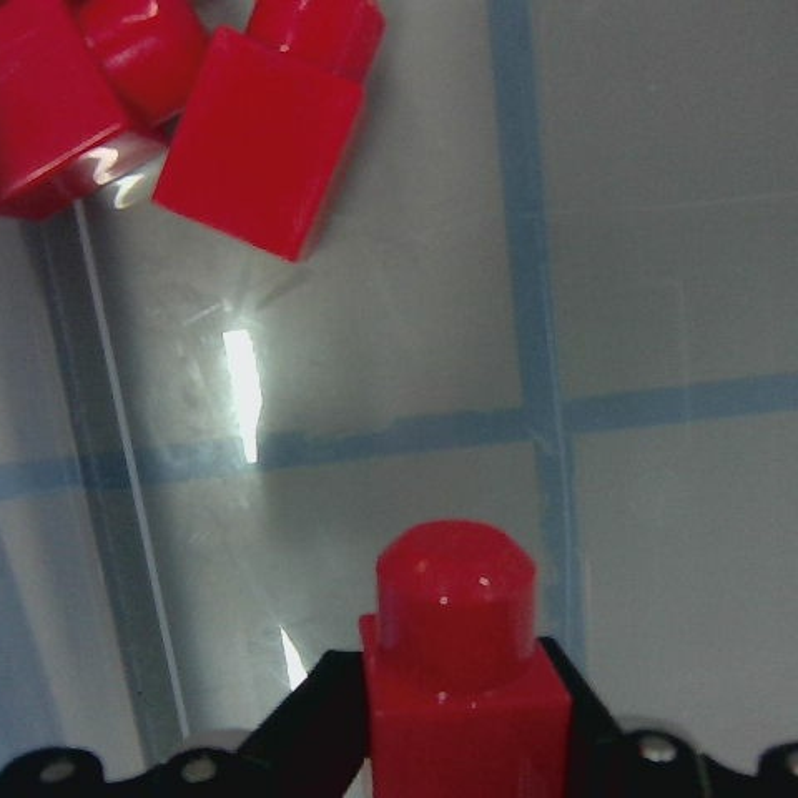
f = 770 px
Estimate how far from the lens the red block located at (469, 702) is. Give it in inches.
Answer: 5 in
